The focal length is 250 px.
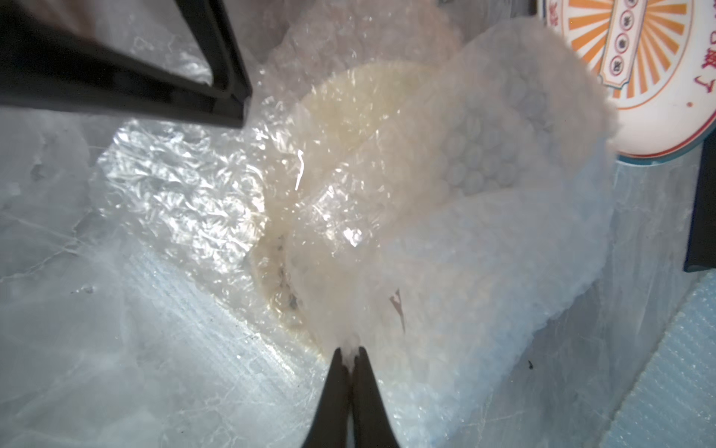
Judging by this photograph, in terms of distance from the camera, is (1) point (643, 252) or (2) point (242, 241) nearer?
(2) point (242, 241)

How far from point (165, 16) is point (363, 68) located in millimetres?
96

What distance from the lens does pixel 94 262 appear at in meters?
0.123

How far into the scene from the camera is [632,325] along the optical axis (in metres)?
0.208

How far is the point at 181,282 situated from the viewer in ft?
0.434

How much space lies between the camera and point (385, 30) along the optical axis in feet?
0.443

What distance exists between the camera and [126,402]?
135 millimetres

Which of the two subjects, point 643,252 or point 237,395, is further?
point 643,252

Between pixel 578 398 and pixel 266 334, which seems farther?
pixel 578 398

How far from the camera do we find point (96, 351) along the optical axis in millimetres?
128

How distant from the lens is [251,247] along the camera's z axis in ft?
0.446

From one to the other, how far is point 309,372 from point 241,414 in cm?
4.5

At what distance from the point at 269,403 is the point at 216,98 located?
15.8 cm

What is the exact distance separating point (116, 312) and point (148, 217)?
4.9cm

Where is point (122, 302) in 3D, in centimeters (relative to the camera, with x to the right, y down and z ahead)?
(-11.7, 4.0, 12.8)

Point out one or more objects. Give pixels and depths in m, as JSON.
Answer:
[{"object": "cream dinner plate", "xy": [349, 116], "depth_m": 0.135}]

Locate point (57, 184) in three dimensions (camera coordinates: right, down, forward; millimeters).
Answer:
(-136, -15, 116)

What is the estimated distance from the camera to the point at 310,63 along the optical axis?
130 millimetres
